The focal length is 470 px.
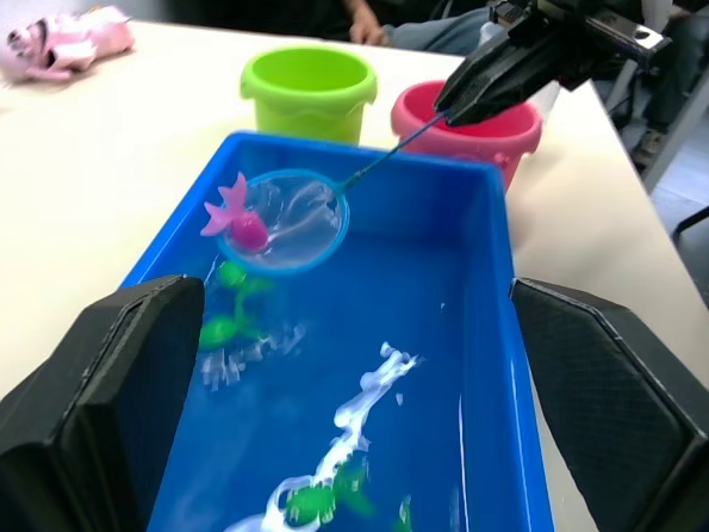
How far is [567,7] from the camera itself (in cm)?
22.0

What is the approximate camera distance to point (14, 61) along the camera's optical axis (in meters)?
0.520

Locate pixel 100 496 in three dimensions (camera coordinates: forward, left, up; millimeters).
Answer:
(60, 33, -30)

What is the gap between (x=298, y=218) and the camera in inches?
10.85

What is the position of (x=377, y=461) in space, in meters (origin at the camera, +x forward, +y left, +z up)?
(0.218, -0.011, -0.091)

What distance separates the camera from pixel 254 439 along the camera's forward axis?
8.87 inches

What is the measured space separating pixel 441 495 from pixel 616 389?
0.166 m

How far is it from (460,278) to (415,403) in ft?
0.333

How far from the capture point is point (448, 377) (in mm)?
252

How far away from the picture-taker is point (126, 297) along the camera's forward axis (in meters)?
0.074

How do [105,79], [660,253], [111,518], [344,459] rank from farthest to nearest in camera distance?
[105,79]
[660,253]
[344,459]
[111,518]

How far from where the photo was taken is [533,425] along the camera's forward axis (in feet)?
0.554

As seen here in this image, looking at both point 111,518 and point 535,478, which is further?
point 535,478

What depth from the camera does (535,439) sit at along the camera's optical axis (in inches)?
6.51

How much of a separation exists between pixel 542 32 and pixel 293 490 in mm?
255

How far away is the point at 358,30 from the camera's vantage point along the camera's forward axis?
99.5 centimetres

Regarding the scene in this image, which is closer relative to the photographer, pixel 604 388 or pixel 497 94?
pixel 604 388

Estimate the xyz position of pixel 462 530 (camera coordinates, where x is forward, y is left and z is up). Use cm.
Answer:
(19.8, -4.6, -11.2)

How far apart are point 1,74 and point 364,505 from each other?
2.103ft

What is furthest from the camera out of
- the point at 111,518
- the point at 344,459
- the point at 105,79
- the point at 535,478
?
the point at 105,79

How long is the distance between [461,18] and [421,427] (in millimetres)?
867

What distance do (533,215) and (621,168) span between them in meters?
0.149

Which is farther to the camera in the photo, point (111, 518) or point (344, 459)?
point (344, 459)
